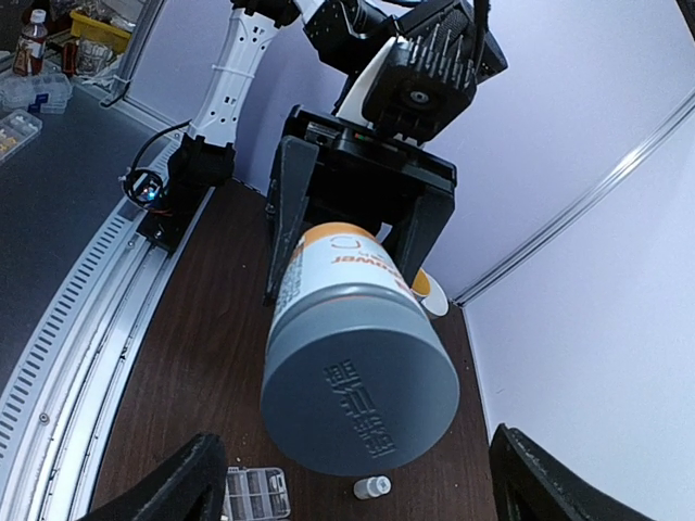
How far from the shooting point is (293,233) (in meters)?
0.162

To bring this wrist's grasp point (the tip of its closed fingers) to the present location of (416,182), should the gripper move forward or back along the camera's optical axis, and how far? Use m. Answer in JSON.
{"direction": "forward", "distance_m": 0.096}

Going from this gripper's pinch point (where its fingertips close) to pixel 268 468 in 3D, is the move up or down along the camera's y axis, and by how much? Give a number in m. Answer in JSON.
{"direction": "down", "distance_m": 0.202}

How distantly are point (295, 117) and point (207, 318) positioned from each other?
38.4cm

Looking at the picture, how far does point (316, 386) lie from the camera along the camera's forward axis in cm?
8.2

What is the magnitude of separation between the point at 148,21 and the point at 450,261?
2.931 feet

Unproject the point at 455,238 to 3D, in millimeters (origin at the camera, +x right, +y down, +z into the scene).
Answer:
(256, -48, 895)

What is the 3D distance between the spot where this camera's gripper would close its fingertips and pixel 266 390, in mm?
34

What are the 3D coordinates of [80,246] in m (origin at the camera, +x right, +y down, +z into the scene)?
(-0.369, -0.015, 0.407)

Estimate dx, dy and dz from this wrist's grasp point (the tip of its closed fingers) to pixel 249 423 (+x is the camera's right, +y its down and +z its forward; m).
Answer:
(-0.135, 0.159, 0.336)

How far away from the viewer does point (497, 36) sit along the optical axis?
56.7 centimetres

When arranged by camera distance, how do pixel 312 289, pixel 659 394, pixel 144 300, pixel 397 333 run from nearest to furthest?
pixel 397 333, pixel 312 289, pixel 144 300, pixel 659 394

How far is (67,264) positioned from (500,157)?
81.7 cm

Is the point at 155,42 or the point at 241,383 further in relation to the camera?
the point at 155,42

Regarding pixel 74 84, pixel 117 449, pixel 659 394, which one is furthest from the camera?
pixel 74 84

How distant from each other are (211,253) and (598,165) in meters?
0.874

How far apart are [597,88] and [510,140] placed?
0.793 feet

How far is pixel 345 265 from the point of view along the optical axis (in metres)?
0.115

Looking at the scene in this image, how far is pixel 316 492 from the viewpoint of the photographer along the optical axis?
0.419 metres

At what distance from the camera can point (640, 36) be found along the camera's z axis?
20.37 inches

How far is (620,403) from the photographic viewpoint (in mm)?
533

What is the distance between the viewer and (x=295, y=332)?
0.282ft

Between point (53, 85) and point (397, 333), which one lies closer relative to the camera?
point (397, 333)

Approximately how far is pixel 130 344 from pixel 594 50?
950 millimetres

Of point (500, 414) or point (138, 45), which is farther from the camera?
point (500, 414)

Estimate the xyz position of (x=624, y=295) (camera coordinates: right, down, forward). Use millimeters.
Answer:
(572, 80, 627)

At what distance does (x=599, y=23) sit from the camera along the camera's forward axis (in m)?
0.518
